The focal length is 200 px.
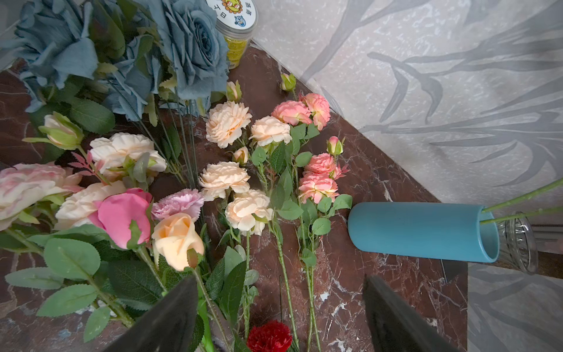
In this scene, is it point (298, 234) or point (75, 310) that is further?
point (298, 234)

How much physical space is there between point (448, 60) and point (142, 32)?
46.1cm

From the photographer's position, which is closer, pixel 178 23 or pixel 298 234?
pixel 178 23

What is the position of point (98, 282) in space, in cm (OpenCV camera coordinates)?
(-19.3, 10.6, 20.9)

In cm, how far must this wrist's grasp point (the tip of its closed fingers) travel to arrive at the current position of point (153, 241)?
17.8

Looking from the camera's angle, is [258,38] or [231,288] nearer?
[231,288]

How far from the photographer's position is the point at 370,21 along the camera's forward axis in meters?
0.329

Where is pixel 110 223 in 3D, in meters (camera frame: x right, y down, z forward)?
(-0.165, 0.044, 0.192)

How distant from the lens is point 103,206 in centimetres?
19.0

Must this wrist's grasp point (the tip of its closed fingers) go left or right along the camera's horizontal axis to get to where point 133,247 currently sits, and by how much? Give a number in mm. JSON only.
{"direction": "left", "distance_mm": 151}

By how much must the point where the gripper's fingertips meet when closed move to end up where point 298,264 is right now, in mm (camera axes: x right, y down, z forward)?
(33, 107, 273)

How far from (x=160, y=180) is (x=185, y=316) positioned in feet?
0.816

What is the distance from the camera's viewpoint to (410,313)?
0.068m

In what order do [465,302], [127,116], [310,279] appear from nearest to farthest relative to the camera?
[127,116], [310,279], [465,302]

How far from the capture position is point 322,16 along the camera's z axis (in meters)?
0.348

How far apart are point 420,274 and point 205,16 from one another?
69.3 centimetres

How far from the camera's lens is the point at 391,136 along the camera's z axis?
0.522 m

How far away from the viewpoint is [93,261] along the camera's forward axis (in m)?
0.206

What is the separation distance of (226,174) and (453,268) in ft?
2.454

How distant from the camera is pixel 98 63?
192 millimetres

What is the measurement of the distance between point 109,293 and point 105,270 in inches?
0.92

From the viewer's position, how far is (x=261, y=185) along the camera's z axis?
36.1 centimetres

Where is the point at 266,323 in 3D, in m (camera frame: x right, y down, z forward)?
(-0.023, 0.228, 0.323)

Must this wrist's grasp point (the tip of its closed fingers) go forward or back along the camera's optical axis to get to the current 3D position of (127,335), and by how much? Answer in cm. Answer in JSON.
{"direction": "back", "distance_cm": 3.4}

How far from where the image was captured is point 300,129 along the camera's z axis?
0.366 m

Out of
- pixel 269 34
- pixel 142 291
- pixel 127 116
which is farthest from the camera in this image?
pixel 269 34

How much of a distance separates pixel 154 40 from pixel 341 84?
36.3cm
